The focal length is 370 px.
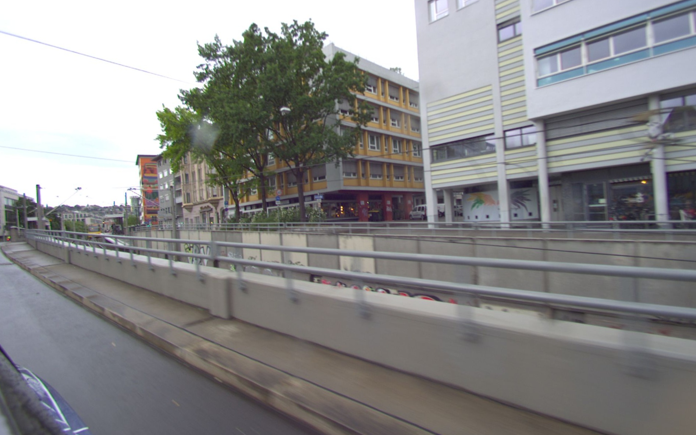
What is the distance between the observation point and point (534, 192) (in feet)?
79.3

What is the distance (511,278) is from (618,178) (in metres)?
12.7

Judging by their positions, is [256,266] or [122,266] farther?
[256,266]

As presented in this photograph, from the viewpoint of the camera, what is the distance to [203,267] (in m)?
24.3

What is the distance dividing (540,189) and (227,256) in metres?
18.1

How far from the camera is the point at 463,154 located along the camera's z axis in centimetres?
2422

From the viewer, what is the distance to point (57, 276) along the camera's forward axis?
9.16 m

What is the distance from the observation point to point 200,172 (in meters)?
66.6

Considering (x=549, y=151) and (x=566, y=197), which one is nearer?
(x=549, y=151)

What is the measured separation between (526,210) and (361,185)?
19.3 m

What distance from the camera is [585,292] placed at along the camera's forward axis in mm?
9323

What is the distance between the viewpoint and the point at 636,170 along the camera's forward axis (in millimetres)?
18280

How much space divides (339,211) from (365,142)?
13.0 meters

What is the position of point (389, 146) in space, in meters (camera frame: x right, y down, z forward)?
(5.03, -8.45, 45.03)

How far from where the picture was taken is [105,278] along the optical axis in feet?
28.0

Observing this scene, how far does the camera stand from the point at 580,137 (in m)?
19.0

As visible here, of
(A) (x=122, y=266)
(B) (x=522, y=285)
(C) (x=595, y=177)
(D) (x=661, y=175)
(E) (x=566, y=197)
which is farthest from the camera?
(E) (x=566, y=197)

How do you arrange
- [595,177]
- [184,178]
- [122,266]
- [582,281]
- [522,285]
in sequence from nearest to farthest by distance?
1. [122,266]
2. [582,281]
3. [522,285]
4. [595,177]
5. [184,178]

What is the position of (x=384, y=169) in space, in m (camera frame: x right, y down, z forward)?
(4.33, -5.57, 43.84)

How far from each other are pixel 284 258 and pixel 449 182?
12.8 metres

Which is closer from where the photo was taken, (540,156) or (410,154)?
(540,156)

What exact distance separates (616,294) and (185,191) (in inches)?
2833

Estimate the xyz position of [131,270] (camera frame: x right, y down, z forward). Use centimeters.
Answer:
(-445, 106, 746)
